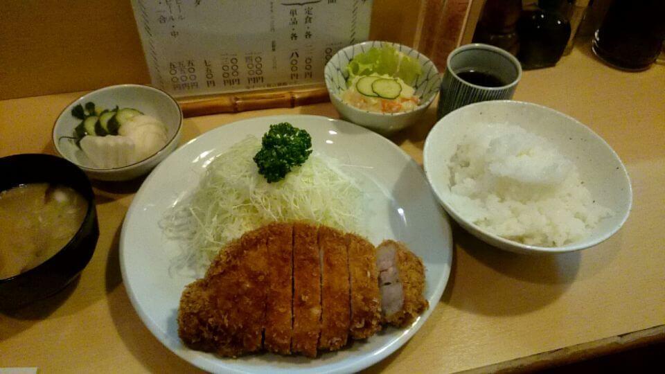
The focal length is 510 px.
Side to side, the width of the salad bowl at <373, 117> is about 4.1 inches.
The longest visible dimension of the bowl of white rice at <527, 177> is 6.6 inches.
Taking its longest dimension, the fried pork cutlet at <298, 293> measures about 6.4 inches.
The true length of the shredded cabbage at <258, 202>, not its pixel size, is 6.4 inches.
